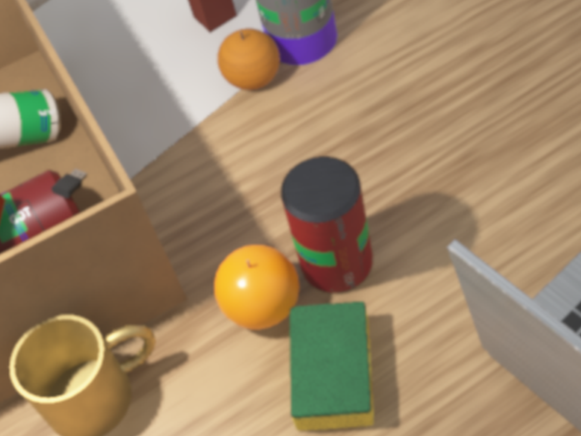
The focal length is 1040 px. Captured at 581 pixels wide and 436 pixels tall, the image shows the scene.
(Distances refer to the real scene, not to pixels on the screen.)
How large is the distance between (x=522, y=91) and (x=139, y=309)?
427 millimetres

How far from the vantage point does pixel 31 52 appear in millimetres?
1139

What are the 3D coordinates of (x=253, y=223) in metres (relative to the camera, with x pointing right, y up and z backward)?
(-0.035, -0.005, -0.976)

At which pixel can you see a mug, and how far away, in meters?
[67, 365], 0.911 meters

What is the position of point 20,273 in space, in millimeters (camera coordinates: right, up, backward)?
(-206, -42, -803)

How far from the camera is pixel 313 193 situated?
0.834 metres

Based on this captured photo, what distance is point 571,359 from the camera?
66.3 cm

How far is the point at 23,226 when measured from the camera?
92.0 cm

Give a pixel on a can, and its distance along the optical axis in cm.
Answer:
(327, 223), 82.4 cm

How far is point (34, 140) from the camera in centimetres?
103.3

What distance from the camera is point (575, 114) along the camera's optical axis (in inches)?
38.93

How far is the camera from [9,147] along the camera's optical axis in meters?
1.070

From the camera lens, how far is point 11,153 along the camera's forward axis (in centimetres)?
106.5
